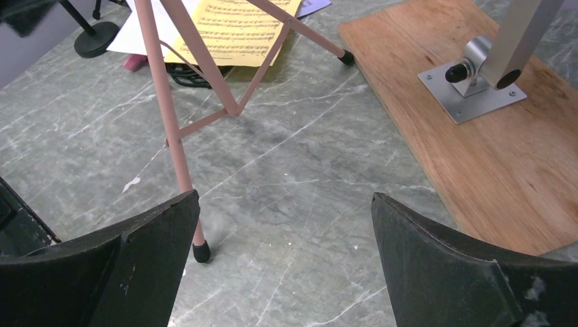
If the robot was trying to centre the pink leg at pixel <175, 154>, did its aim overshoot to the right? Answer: Yes.
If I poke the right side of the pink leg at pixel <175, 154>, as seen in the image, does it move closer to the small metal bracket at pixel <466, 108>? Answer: No.
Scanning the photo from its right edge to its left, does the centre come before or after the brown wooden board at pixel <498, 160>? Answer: After.
